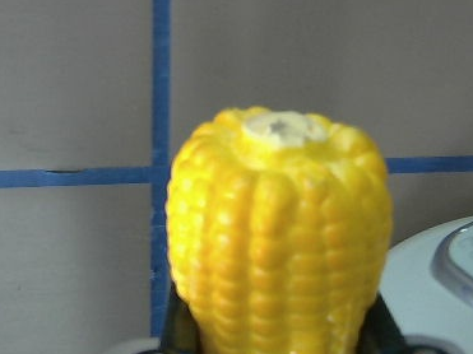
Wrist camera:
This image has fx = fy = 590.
Query: what depth is the corn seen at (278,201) at
Result: Roughly 4.7 inches.
